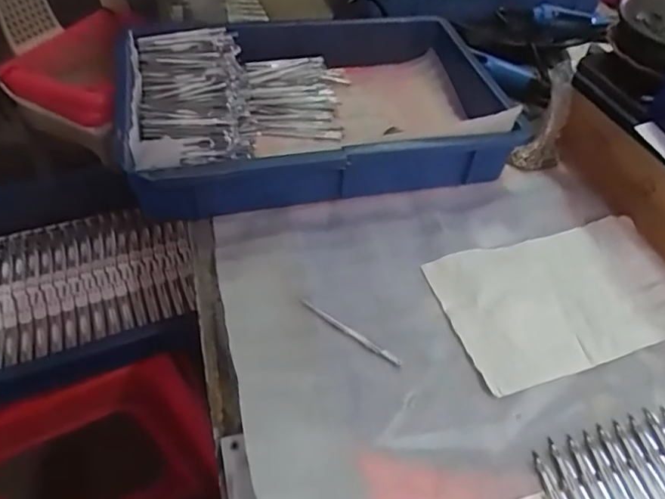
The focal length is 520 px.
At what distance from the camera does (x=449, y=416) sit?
42.0 centimetres

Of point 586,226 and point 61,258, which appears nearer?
point 586,226

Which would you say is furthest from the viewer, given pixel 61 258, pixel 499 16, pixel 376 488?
pixel 499 16

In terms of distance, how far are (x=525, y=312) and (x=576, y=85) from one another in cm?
28.2

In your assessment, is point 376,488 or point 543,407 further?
point 543,407

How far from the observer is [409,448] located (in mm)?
402

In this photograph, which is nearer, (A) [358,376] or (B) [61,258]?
(A) [358,376]

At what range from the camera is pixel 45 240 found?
0.742 m

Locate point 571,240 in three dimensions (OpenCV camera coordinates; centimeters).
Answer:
(26.1, -0.9, 55.4)

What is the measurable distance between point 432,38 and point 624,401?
1.820 feet

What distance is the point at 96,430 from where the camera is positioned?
682 millimetres

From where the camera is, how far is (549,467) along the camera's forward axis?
0.393m

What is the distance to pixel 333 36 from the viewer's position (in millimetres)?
725

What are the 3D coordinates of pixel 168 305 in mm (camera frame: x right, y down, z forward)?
(-210, 73, 691)

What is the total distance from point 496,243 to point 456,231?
0.044 m

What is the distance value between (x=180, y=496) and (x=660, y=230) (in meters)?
0.753

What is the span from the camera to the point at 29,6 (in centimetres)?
125.8

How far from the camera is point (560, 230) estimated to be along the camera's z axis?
0.567 metres

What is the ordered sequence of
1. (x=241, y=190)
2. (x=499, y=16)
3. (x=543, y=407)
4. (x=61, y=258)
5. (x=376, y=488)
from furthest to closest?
1. (x=499, y=16)
2. (x=61, y=258)
3. (x=241, y=190)
4. (x=543, y=407)
5. (x=376, y=488)

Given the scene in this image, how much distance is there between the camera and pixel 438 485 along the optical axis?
383 mm

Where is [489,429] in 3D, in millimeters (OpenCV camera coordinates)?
(127, 145, 414)

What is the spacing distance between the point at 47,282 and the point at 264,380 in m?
0.418

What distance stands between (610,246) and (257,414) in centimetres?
41.0
